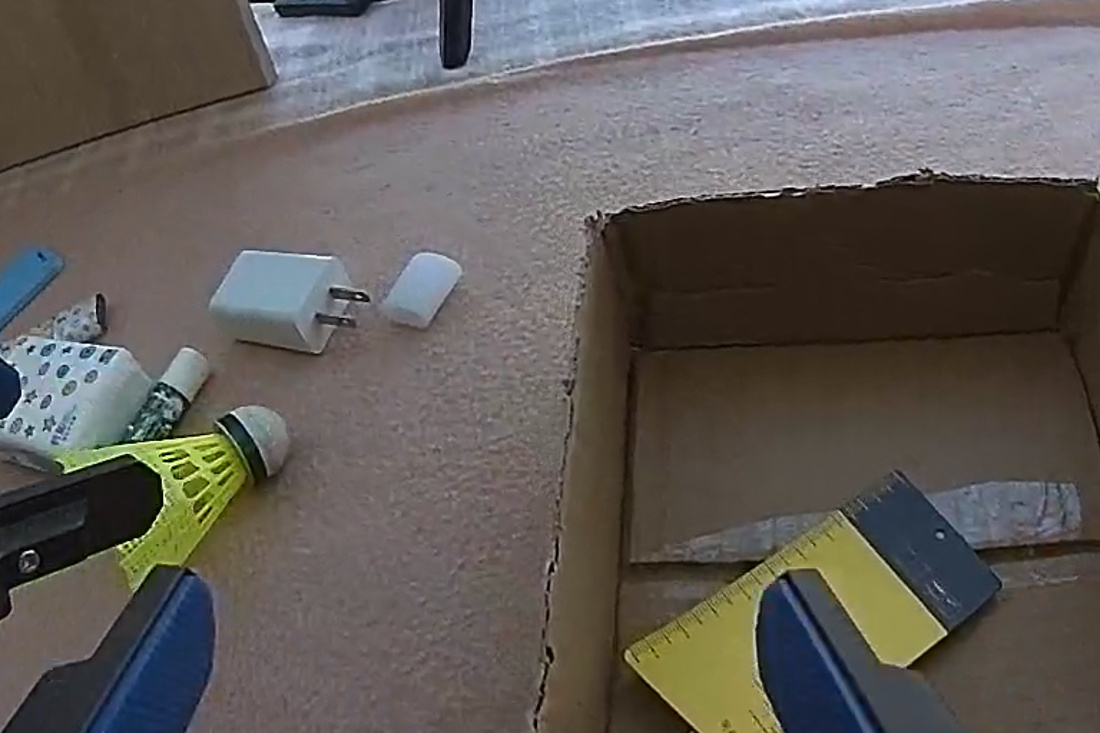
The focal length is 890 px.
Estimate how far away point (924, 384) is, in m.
0.260
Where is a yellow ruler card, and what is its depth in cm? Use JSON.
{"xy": [695, 662], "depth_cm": 21.9}
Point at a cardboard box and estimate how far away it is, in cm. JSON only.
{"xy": [775, 351], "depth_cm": 28.4}
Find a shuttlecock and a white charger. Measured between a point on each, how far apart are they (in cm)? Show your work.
Shuttlecock: pixel (202, 467), depth ≈ 28.6 cm
White charger: pixel (281, 299), depth ≈ 33.6 cm
Difference in the image plane ≈ 6.1 cm
Depth difference = 33.6 - 28.6 = 5.0 cm
Straight-line distance = √(difference in the image plane² + depth difference²) = √(6.1² + 5.0²) = 7.9 cm
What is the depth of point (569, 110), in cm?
39.8
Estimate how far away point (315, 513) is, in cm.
29.9
